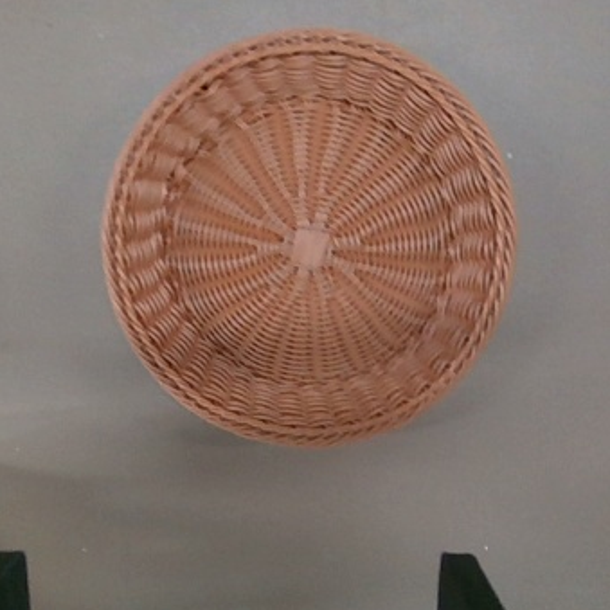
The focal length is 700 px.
Q1. What distance along the pointing axis separates the jaws from the basket @ column 310, row 238? Roughly is fine. Spell it out.
A1. thirty-nine centimetres

Q2. How far do I need to slide sideways to line up with the basket @ column 310, row 238? Roughly is fine. Spell it out.
A2. three centimetres right

Q3. Would you say the end effector should go up or down, in its camera view, to point directly at the basket @ column 310, row 238?
A3. up

